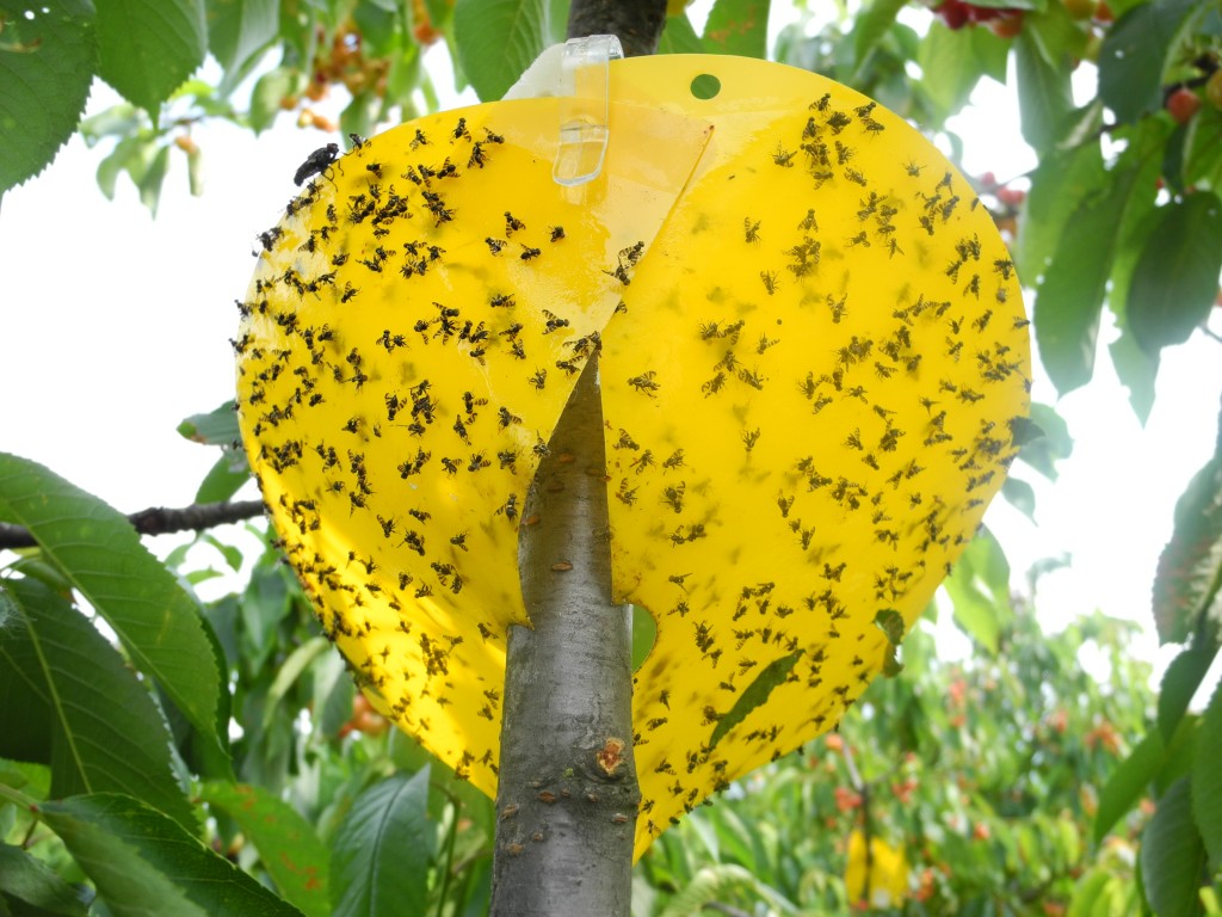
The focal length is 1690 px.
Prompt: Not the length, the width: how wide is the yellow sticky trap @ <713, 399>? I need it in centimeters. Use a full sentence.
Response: The span of the yellow sticky trap @ <713, 399> from edge to edge is 16 centimeters.

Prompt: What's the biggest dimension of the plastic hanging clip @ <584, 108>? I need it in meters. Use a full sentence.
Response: The longest side of the plastic hanging clip @ <584, 108> is approximately 0.03 meters.

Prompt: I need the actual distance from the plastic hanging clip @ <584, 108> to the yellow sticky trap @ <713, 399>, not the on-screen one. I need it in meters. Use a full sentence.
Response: The distance separating the plastic hanging clip @ <584, 108> and the yellow sticky trap @ <713, 399> is roughly 0.06 meters.

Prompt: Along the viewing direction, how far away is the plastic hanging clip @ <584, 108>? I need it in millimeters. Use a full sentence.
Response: The plastic hanging clip @ <584, 108> has a depth from the camera of 340 millimeters.

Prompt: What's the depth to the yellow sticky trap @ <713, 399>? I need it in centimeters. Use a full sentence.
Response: Looking through the camera, the yellow sticky trap @ <713, 399> is about 34 centimeters away.

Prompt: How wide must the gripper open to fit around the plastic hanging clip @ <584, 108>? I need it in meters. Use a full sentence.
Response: The plastic hanging clip @ <584, 108> is approximately 0.01 meters in width.

